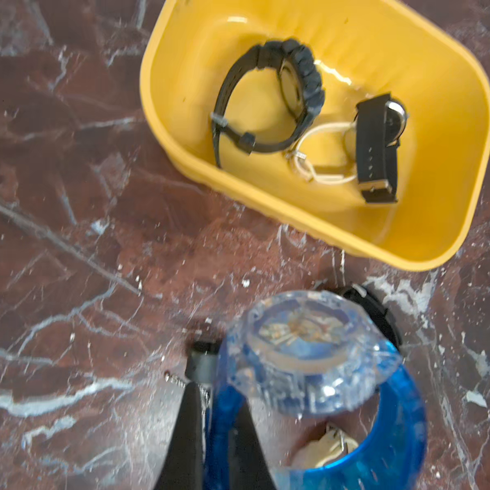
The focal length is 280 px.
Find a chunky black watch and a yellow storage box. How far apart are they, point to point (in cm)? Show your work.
Chunky black watch: pixel (287, 55), depth: about 19.8 cm
Yellow storage box: pixel (380, 50), depth: about 22.2 cm
Gap in the image plane: about 8.3 cm
Depth gap = 22.2 - 19.8 = 2.4 cm
Total distance = sqrt(gap in the image plane^2 + depth gap^2) = sqrt(8.3^2 + 2.4^2) = 8.6 cm
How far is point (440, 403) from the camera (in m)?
0.265
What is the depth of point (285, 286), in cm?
23.9
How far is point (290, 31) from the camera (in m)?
0.233
